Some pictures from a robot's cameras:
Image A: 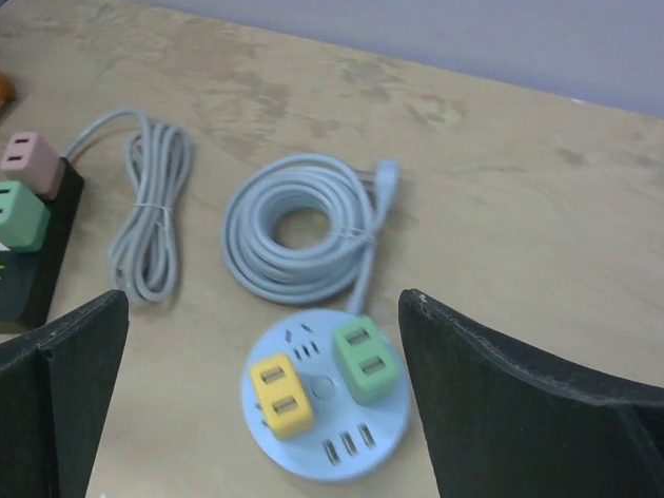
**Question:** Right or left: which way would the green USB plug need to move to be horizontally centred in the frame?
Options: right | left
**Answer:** right

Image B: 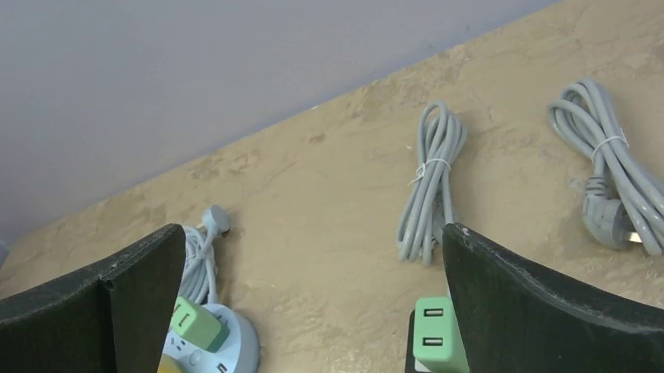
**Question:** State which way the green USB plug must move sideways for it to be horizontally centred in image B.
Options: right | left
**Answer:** right

